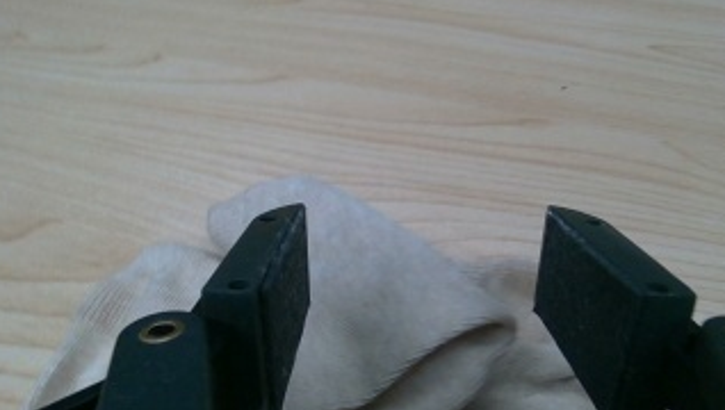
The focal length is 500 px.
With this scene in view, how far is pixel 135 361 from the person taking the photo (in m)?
0.063

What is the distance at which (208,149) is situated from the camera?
0.662ft

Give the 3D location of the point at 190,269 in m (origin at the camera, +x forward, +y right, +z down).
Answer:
(0.162, -0.056, 0.021)

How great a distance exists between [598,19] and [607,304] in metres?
0.210

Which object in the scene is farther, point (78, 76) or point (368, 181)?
point (78, 76)

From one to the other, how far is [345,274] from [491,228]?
0.183 feet

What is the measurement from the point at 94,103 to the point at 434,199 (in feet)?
0.512

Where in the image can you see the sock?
[404, 342]

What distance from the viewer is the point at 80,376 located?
137mm

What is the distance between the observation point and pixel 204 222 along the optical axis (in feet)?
0.586

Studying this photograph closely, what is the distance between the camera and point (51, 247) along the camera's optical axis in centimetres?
17.6

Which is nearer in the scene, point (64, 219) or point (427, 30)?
point (64, 219)

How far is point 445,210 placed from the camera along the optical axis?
17.5 cm

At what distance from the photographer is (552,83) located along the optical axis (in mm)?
215

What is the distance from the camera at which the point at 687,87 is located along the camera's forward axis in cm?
20.9

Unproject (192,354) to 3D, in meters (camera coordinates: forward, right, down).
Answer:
(0.064, -0.022, 0.019)

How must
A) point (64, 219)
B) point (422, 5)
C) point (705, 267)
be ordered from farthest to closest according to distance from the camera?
1. point (422, 5)
2. point (64, 219)
3. point (705, 267)

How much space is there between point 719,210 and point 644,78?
7.3cm
